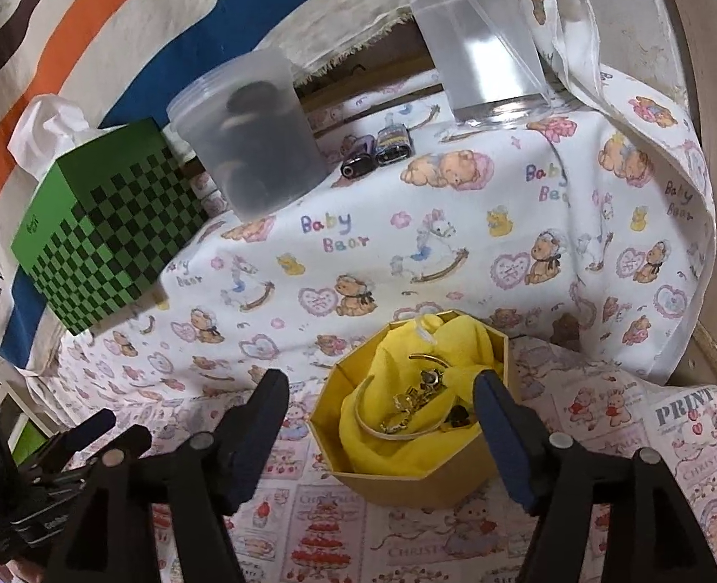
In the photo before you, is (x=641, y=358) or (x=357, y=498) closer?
(x=357, y=498)

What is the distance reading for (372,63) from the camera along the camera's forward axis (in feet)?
0.952

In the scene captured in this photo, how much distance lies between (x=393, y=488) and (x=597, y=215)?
18.0 centimetres

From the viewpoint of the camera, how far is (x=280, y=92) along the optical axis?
181 millimetres

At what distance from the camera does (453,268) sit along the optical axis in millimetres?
190

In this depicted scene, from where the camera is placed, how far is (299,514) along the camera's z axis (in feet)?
0.581

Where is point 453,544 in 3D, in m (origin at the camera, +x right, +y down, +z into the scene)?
(0.045, 0.128, 0.126)

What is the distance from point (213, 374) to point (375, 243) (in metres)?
0.219

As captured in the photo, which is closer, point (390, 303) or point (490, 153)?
point (490, 153)

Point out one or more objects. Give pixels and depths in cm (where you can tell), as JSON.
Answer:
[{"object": "octagonal cardboard box", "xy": [411, 483], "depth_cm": 12.9}, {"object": "clear bottle", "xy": [484, 32]}]

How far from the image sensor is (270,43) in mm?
198

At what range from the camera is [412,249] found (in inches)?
7.31

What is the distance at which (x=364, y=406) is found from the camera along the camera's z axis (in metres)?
0.200

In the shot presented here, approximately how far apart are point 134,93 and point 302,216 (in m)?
0.242

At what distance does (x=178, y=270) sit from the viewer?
0.748 ft

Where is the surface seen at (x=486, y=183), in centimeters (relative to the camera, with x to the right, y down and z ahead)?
(6.7, -5.7, 16.0)

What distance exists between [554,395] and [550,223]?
0.108 m

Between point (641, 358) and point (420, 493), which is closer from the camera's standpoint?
point (420, 493)
